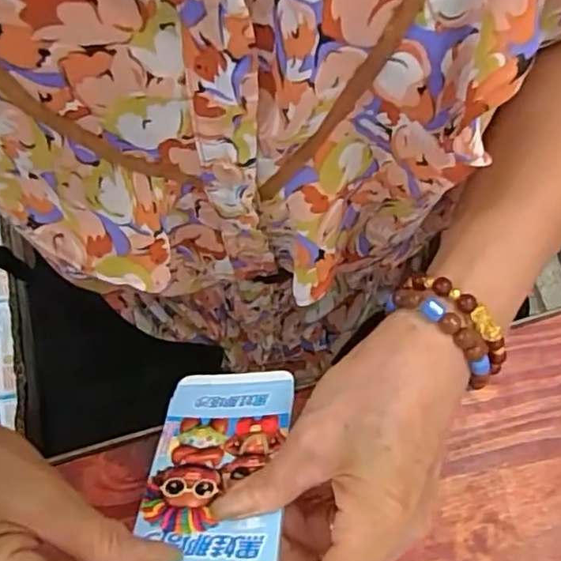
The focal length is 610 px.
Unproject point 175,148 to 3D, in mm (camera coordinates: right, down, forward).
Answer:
(-41, -49, 245)

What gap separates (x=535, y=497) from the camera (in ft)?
1.110

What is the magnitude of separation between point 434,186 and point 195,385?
161mm

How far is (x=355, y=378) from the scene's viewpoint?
0.246 m

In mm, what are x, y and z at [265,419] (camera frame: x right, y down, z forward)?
(-8, 71, 300)

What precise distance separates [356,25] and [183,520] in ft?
0.675

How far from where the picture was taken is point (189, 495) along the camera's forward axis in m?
0.272

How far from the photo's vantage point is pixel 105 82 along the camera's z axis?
21.2cm

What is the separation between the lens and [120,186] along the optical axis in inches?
9.68

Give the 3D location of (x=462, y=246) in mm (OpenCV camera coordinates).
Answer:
(79, -13, 268)

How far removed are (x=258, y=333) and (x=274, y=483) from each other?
0.562 feet

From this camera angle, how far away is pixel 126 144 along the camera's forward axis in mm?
235

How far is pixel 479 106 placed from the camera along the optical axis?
18.5cm

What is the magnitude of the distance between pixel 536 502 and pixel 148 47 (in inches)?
12.07

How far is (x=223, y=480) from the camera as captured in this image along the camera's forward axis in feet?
0.908

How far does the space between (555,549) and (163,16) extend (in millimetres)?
325

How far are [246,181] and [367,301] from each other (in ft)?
0.648

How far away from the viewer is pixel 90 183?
0.784ft
